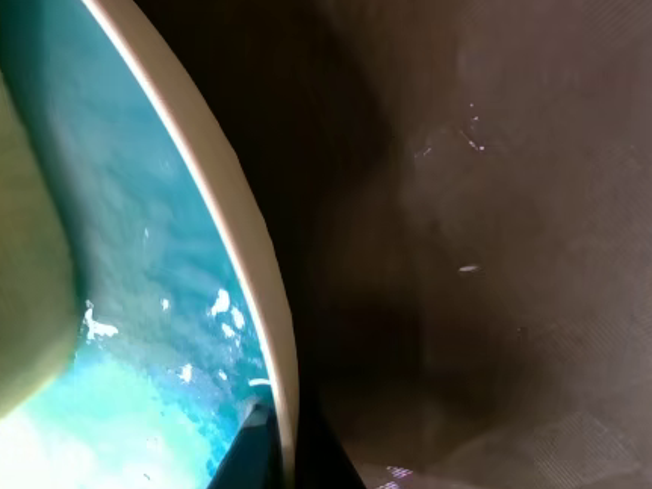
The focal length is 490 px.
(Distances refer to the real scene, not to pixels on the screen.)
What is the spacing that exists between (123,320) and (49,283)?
0.055 feet

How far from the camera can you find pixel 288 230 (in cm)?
8.2

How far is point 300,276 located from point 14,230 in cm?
5.6

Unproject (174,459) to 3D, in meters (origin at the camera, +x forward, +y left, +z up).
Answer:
(0.110, 0.035, -0.050)

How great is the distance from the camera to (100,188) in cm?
8.9

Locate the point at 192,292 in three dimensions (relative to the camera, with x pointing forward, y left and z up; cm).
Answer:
(8.9, 2.5, -0.9)

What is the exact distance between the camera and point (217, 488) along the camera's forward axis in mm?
61

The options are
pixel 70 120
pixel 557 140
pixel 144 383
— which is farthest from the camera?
pixel 144 383

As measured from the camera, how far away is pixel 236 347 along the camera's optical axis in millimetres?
89

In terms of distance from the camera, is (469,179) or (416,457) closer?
(469,179)

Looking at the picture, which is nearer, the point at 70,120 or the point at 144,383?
the point at 70,120

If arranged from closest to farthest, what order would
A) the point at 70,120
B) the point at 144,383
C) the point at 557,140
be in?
the point at 557,140
the point at 70,120
the point at 144,383

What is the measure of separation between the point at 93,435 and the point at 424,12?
124mm

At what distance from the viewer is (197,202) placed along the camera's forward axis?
0.079m

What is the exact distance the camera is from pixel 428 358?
81 millimetres

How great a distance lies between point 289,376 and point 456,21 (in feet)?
0.179

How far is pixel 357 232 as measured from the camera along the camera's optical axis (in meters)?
0.077

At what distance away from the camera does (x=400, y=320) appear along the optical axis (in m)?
0.080

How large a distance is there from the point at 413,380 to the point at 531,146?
0.042 m

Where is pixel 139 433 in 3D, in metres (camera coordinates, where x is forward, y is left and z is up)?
(0.113, 0.044, -0.045)

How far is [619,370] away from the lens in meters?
0.070

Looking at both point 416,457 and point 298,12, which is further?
point 416,457

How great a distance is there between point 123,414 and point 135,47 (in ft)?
0.284
